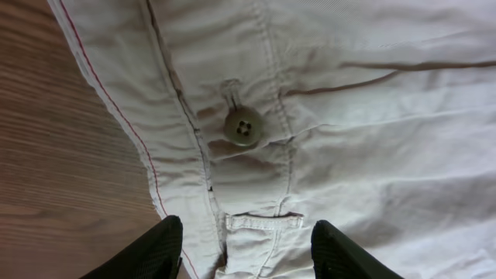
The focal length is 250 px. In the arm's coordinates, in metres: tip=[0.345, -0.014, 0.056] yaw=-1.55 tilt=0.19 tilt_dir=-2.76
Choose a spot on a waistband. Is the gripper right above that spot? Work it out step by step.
Waistband: pixel (174, 116)
Going straight down, the gripper lands at: (240, 133)
Error right in the picture ≈ -0.036 m
Error up in the picture ≈ 0.012 m
Picture right, in the arm's axes = (cos(yaw), sin(yaw)) = (cos(-1.55), sin(-1.55)) = (0.021, -1.000)
Picture up, in the arm's axes = (-sin(yaw), cos(yaw)) = (1.000, 0.021)
Move = error right * picture right + error up * picture up = -0.036 * (0.021, -1.000) + 0.012 * (1.000, 0.021) = (0.011, 0.036) m
Goal = tip + move = (0.345, -0.014) + (0.011, 0.036) = (0.356, 0.022) m
Distance to move = sqrt(0.011^2 + 0.036^2) = 0.038 m
Lined up (within 0.02 m)? 0.038 >= 0.02, so no
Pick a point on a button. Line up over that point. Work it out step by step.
Button: pixel (242, 126)
Going straight down, the gripper lands at: (240, 133)
Error right in the picture ≈ 0.002 m
Error up in the picture ≈ 0.004 m
Picture right, in the arm's axes = (cos(yaw), sin(yaw)) = (cos(-1.55), sin(-1.55)) = (0.021, -1.000)
Picture up, in the arm's axes = (-sin(yaw), cos(yaw)) = (1.000, 0.021)
Move = error right * picture right + error up * picture up = 0.002 * (0.021, -1.000) + 0.004 * (1.000, 0.021) = (0.004, -0.002) m
Goal = tip + move = (0.345, -0.014) + (0.004, -0.002) = (0.349, -0.016) m
Distance to move = sqrt(0.004^2 + (-0.002)^2) = 0.004 m
Lined up already (within 0.02 m)? 0.004 < 0.02, so yes
